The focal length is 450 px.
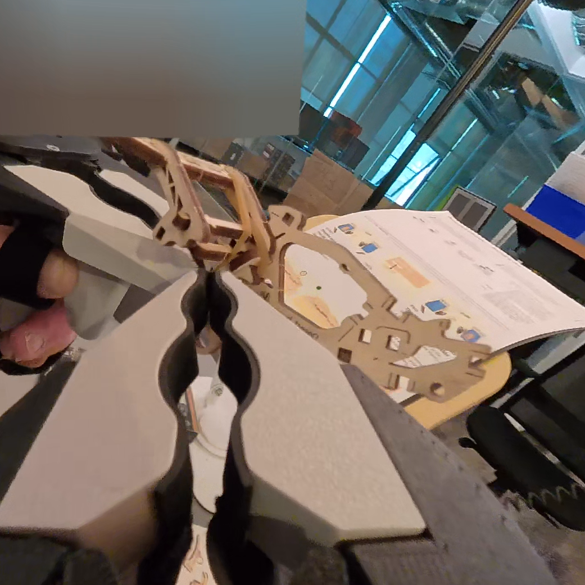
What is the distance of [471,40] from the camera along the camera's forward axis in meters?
4.23

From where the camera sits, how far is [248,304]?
114mm

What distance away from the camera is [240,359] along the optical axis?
10.1 cm

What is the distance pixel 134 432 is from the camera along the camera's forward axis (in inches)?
2.86

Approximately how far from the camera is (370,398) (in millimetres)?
89

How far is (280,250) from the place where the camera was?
0.15m

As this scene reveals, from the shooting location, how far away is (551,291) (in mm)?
689

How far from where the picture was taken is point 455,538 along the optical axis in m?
0.07
